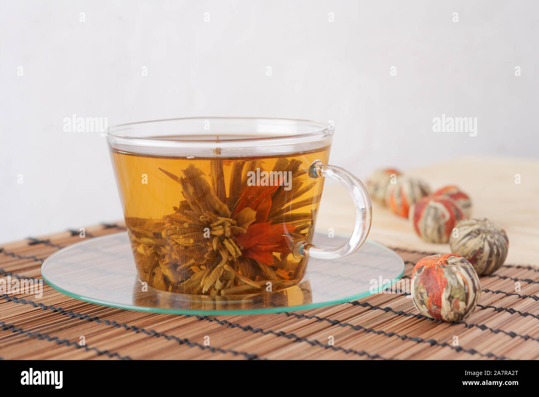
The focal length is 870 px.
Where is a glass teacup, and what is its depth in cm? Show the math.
Pixel: (228, 201)
Edges: (120, 195), (370, 210)
Apparent size = sqrt((370 - 120)**2 + (210 - 195)**2) = 250 px
Real size ~ 10.7 cm
Distance from the camera = focal length * real size / apparent size = 870 * 10.7 / 250 = 37.2 cm
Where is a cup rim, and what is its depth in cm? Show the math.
Pixel: (175, 142)
Edges: (107, 136), (332, 131)
Apparent size = sqrt((332 - 107)**2 + (136 - 131)**2) = 225 px
Real size ~ 9.6 cm
Distance from the camera = focal length * real size / apparent size = 870 * 9.6 / 225 = 37.1 cm
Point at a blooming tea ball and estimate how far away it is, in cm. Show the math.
Pixel: (445, 287)
Edges: (414, 267), (474, 306)
Apparent size = sqrt((474 - 414)**2 + (306 - 267)**2) = 72 px
Real size ~ 3.0 cm
Distance from the camera = focal length * real size / apparent size = 870 * 3.0 / 72 = 36.2 cm
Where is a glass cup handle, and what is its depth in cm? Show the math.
Pixel: (359, 214)
Edges: (332, 258), (348, 172)
Apparent size = sqrt((348 - 332)**2 + (258 - 172)**2) = 87 px
Real size ~ 3.9 cm
Distance from the camera = focal length * real size / apparent size = 870 * 3.9 / 87 = 39.0 cm
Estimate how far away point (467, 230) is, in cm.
43.7
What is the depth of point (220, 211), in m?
0.36
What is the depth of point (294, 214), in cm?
38.2
